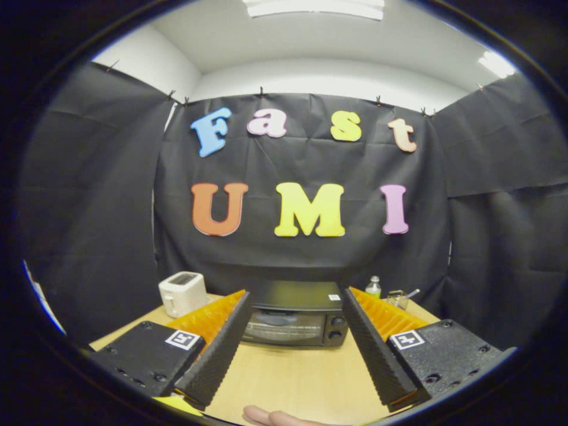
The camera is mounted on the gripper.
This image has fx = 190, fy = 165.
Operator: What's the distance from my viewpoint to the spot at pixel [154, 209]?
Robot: 96.2 cm or so.
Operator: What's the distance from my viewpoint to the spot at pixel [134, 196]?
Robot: 80.4 cm or so.
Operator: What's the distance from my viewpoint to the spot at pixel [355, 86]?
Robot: 111.6 cm or so.
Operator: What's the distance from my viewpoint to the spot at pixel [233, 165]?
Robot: 101.4 cm or so.
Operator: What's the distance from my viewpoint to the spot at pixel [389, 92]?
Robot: 109.2 cm or so.
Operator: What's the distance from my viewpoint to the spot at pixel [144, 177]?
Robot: 87.1 cm or so.
